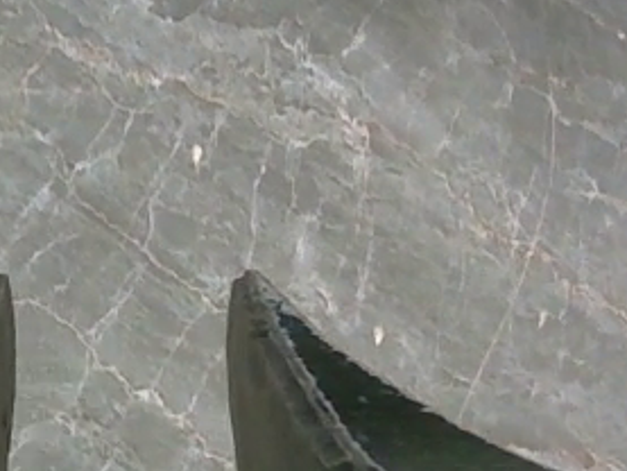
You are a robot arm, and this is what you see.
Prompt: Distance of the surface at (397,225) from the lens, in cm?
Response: 30.0 centimetres.

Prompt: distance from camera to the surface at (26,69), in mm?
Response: 257 millimetres.

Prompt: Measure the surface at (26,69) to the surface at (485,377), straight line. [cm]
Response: 15.9 centimetres.

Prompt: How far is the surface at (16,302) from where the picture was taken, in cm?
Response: 24.2 centimetres.

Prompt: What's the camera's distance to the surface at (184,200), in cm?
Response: 27.0 centimetres.

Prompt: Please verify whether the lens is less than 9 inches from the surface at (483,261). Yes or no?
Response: No.

